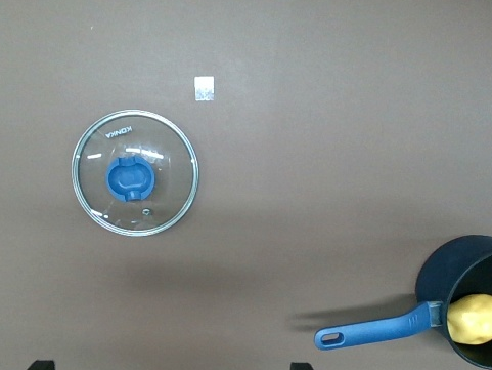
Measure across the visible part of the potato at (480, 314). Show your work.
Actual span ≈ 6.5 cm
Edges: (480, 294), (480, 343)
Apparent span = 343 - 294 = 49 px
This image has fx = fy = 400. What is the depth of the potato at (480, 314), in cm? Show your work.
Distance from the camera = focal length · actual span / apparent span = 400 · 6.5 / 49 = 53.1 cm
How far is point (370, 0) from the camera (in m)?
0.50
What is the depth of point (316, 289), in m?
0.58
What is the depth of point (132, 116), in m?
0.53
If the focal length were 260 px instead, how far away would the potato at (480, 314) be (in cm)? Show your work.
Distance from the camera = focal length · actual span / apparent span = 260 · 6.5 / 49 = 34.5 cm
